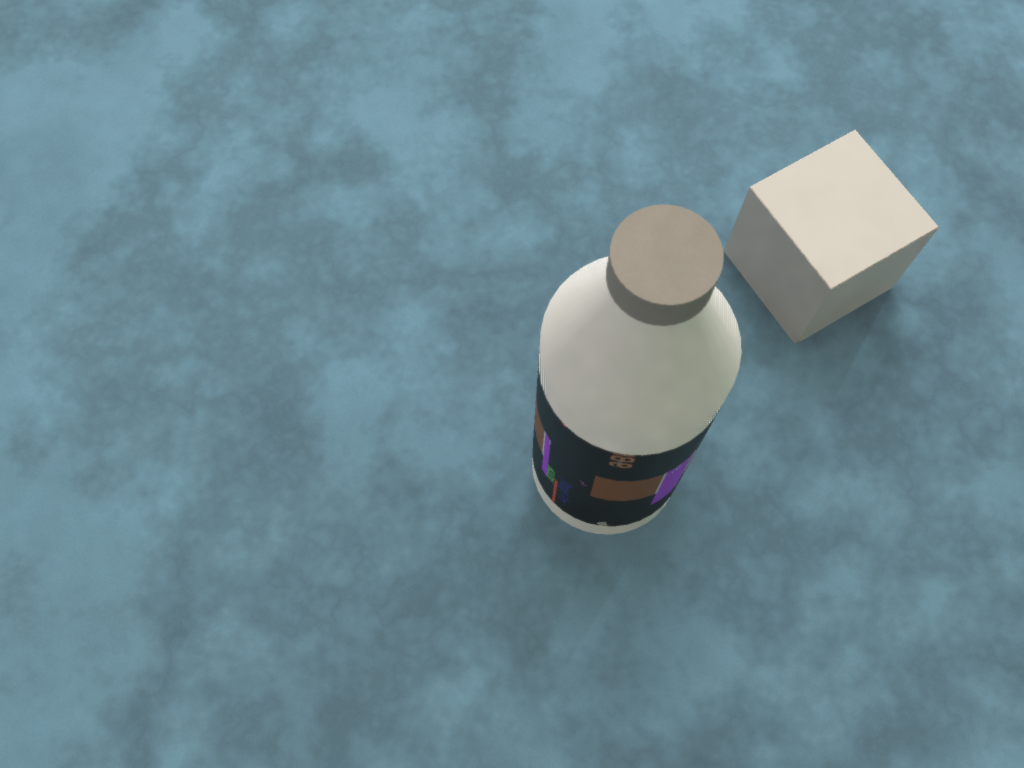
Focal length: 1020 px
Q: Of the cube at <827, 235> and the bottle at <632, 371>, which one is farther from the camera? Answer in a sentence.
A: The cube is more distant.
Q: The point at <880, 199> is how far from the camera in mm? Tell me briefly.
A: About 428 mm from the camera.
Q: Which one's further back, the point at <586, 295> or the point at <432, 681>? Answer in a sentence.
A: It's the point at <432, 681>.
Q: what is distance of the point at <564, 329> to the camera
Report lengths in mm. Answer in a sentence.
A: The depth is 308 mm.
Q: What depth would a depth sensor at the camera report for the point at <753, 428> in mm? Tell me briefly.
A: Depth: 450 mm.
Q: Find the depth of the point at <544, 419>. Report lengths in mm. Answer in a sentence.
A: It's 353 mm away.
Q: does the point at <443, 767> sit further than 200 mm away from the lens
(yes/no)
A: yes
